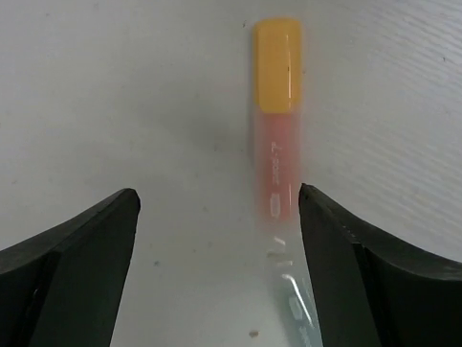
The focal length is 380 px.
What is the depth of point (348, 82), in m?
0.185
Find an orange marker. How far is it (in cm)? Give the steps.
Position in the image: (277, 43)
Edge pixels: (277, 18), (277, 226)
Size in pixels = 226 - 18 = 208 px
Real size ~ 10.7 cm
Depth = focal length * real size / size in pixels = 380 * 10.7 / 208 = 19.5 cm
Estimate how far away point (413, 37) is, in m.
0.175
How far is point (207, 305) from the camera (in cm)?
22.4
